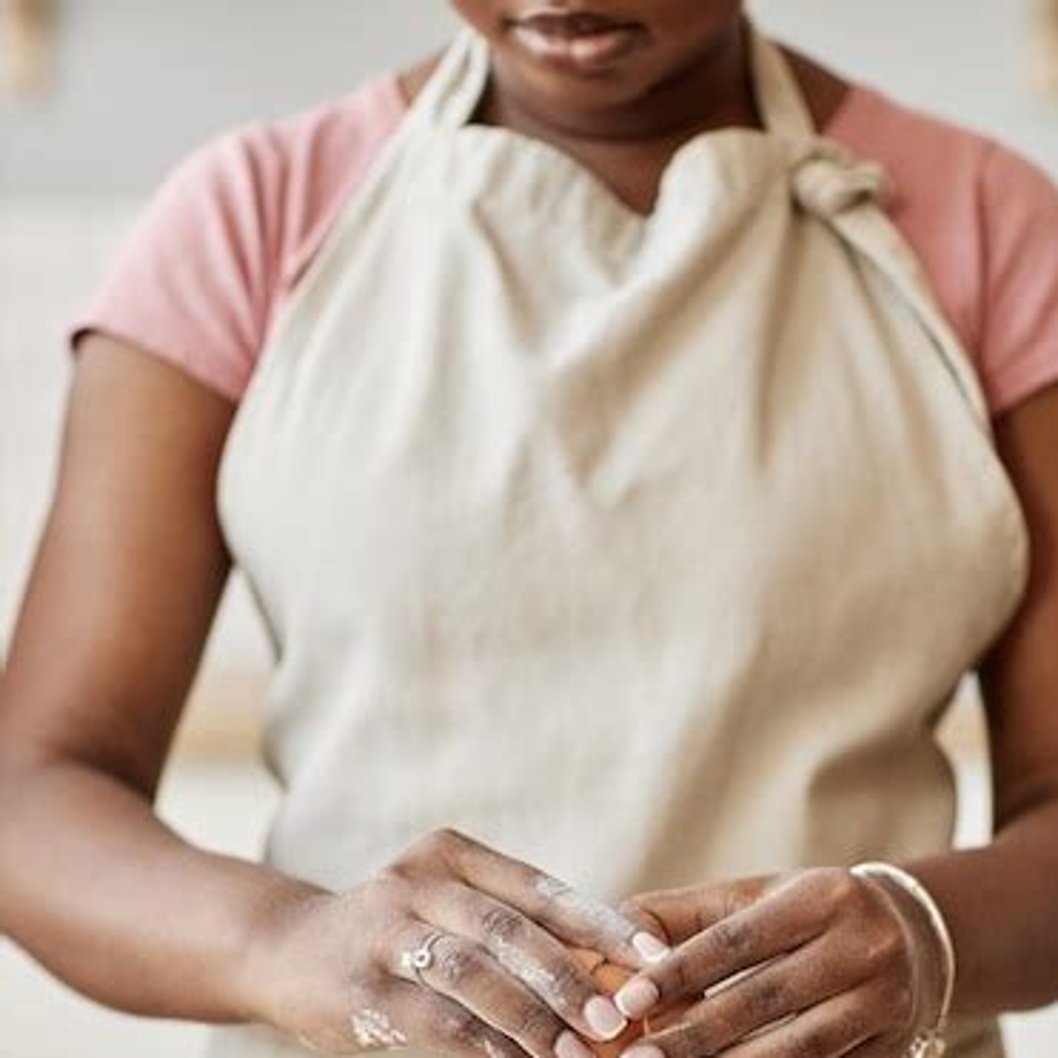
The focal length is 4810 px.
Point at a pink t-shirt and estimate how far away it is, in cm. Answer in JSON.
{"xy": [323, 152], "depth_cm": 204.5}
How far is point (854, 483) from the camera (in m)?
1.996
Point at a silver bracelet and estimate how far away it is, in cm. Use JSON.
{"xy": [931, 1036], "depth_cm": 185.8}
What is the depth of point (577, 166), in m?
2.048
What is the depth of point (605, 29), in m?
1.939
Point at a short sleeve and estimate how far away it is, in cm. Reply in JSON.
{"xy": [201, 266], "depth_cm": 200.9}
